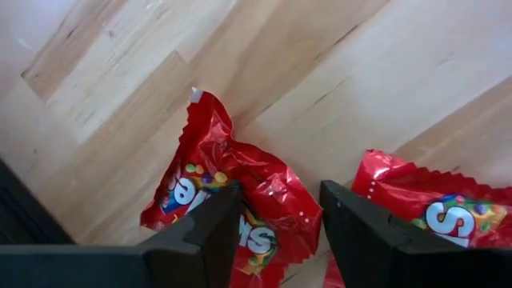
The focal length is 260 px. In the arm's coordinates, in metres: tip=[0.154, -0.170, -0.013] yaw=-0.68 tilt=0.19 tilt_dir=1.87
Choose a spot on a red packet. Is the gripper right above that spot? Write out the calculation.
Red packet: pixel (268, 192)
Spot straight below the gripper: (282, 191)
Error right in the picture ≈ -0.004 m
Error up in the picture ≈ 0.005 m
Picture right, in the arm's axes = (cos(yaw), sin(yaw)) = (cos(-0.68), sin(-0.68)) = (0.778, -0.629)
Picture up, in the arm's axes = (-sin(yaw), cos(yaw)) = (0.629, 0.778)
Move = error right × picture right + error up × picture up = -0.004 × (0.778, -0.629) + 0.005 × (0.629, 0.778) = (0.000, 0.006) m
New position = tip + move = (0.154, -0.170) + (0.000, 0.006) = (0.154, -0.164) m
Distance to move = √(0.000² + 0.006²) = 0.006 m
Lined up (within 0.02 m)? 0.006 < 0.02, so yes
